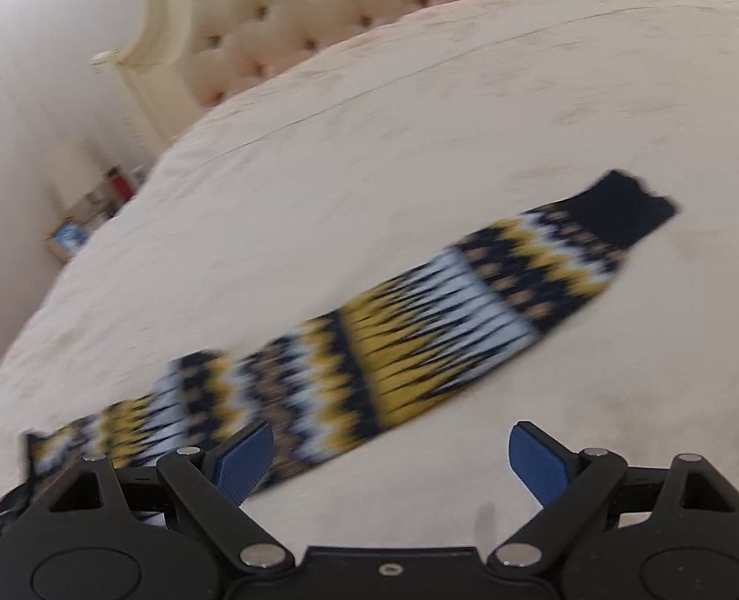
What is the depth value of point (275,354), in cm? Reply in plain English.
From the viewpoint of this photo, point (275,354) is 28.0 centimetres away.
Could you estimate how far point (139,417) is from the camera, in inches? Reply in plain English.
The range from the camera to point (139,417) is 11.7 inches.
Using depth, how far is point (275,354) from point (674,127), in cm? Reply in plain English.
The 3D distance between point (275,354) and point (674,127) comes to 36.3 centimetres.
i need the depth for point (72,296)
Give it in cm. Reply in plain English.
Along the camera's viewing axis, point (72,296) is 64.5 centimetres out.
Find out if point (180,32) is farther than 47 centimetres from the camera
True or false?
True.
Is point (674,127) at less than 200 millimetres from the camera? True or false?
False.
